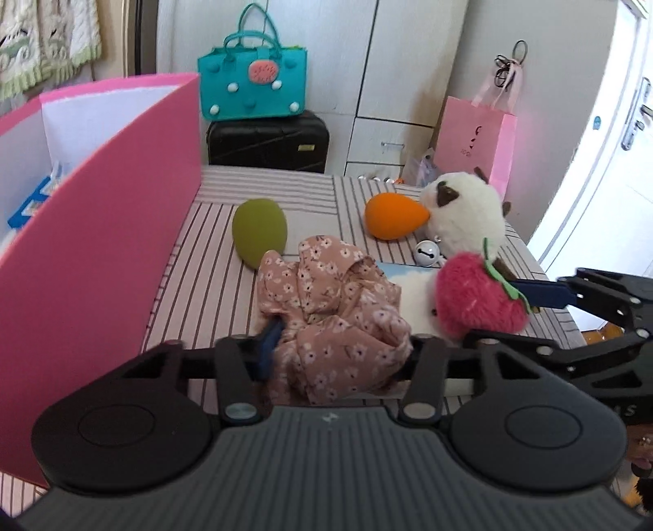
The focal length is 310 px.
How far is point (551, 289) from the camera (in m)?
0.158
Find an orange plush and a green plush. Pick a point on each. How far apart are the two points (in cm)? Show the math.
Orange plush: at (393, 216), depth: about 23.2 cm
Green plush: at (259, 227), depth: about 19.3 cm
Gap in the image plane: about 9.5 cm
Depth gap = 23.2 - 19.3 = 3.9 cm
Straight-line distance = sqrt(gap in the image plane^2 + depth gap^2) = sqrt(9.5^2 + 3.9^2) = 10.3 cm
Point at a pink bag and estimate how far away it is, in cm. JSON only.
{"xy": [477, 135], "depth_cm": 74.0}
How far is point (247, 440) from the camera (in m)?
0.047
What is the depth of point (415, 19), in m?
0.760
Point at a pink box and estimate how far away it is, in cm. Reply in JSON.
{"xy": [82, 271], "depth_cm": 8.8}
